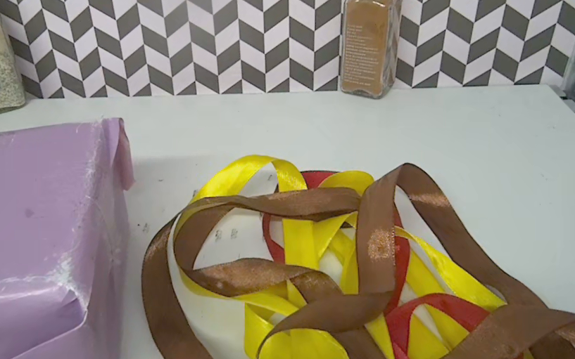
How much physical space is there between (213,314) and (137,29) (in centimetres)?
30.6

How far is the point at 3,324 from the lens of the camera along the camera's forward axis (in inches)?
6.43

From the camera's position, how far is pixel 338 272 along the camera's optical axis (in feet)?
0.914

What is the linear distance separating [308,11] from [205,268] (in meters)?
0.287

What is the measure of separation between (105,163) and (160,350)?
0.094 metres

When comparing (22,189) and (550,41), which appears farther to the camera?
(550,41)

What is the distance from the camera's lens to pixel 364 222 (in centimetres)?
27.8

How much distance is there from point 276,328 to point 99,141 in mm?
128

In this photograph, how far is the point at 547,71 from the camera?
0.499 metres

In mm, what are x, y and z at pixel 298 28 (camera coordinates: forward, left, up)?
(460, -8, 138)

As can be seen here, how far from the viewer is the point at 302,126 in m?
0.431

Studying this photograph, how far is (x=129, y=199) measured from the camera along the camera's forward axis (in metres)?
0.338

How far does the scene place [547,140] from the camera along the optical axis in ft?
1.387

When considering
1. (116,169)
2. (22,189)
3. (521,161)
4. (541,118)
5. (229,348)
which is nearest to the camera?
(22,189)

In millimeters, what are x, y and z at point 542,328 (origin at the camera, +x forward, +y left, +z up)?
(237, -107, -59)

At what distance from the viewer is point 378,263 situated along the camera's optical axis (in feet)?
0.851

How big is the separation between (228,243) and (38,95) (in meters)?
0.316

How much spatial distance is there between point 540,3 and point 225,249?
0.366 metres

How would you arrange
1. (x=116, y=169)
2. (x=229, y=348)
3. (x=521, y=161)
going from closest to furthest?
(x=229, y=348) → (x=116, y=169) → (x=521, y=161)

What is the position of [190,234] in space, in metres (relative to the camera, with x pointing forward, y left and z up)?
(0.283, 0.060, -0.031)

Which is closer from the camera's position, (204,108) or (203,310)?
(203,310)

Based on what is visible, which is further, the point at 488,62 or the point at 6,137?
the point at 488,62

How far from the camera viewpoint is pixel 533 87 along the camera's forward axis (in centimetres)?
49.3
